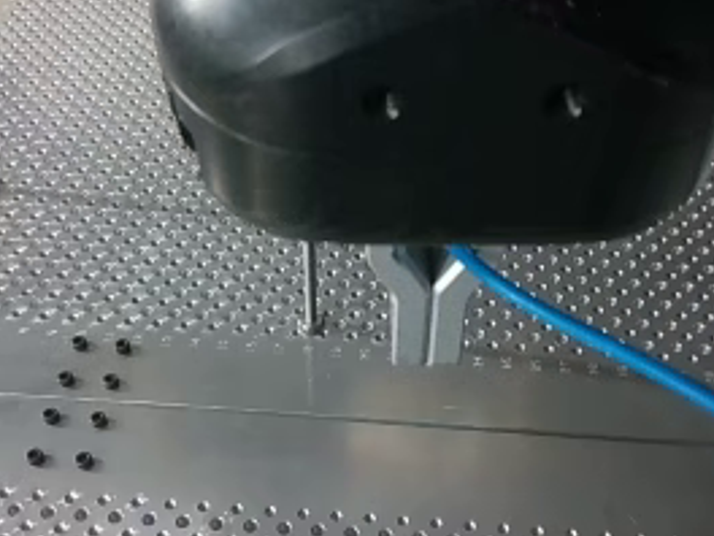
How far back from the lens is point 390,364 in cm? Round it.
57
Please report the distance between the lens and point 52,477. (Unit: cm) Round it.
50
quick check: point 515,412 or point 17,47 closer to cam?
point 515,412
